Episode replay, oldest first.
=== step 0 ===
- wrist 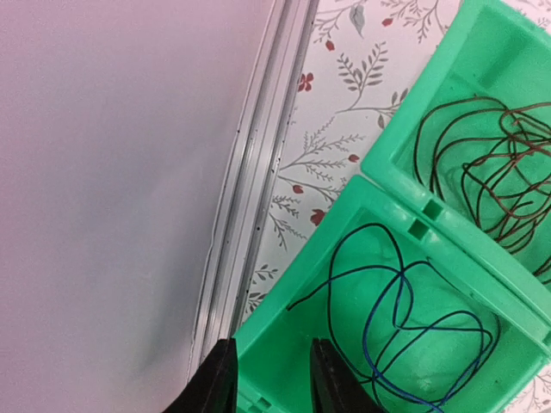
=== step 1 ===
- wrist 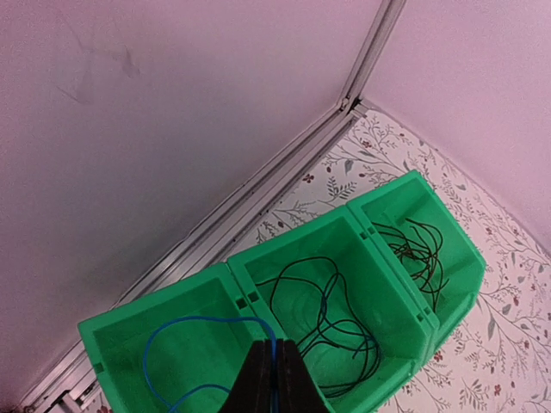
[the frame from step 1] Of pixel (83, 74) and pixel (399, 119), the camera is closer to pixel (83, 74).
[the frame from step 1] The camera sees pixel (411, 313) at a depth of 21.6 cm.
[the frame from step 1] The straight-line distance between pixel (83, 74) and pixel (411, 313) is 28.0 cm.
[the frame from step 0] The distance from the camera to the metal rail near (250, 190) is 24.1 cm.
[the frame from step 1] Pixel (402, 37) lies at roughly 41.3 cm from the camera.
